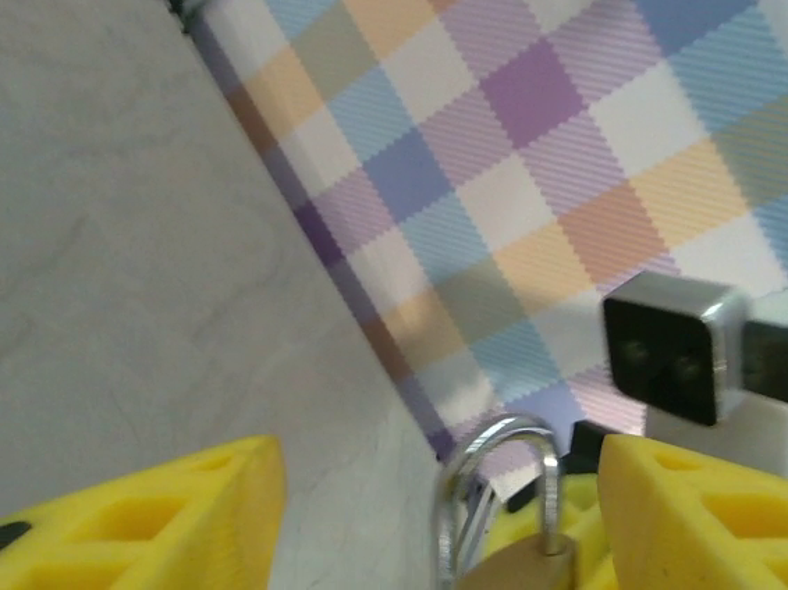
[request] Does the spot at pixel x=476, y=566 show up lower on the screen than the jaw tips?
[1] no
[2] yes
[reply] [2] yes
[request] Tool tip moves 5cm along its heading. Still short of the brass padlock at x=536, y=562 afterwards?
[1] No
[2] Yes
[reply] [1] No
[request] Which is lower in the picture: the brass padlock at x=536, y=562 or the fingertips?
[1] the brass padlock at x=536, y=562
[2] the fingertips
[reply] [1] the brass padlock at x=536, y=562
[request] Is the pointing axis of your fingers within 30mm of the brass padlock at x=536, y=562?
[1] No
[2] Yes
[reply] [1] No
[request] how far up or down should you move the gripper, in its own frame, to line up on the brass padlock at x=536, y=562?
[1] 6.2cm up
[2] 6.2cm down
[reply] [2] 6.2cm down
